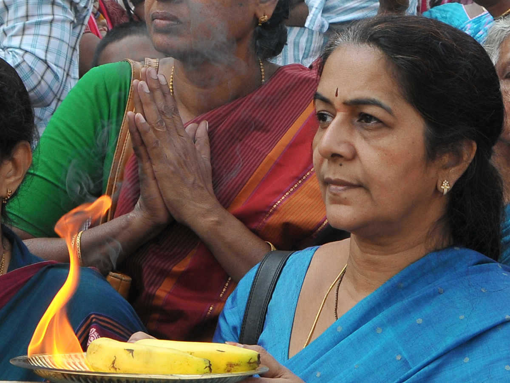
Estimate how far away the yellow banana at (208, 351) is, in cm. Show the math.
Edges: (135, 343), (255, 351)
Physical size ≈ 10.8 cm
Apparent size = √((255 - 135)² + (351 - 343)²) = 120 px
Focal length ≈ 3200 px
Depth = focal length · physical size / apparent size = 3200 · 10.8 / 120 = 288.0 cm
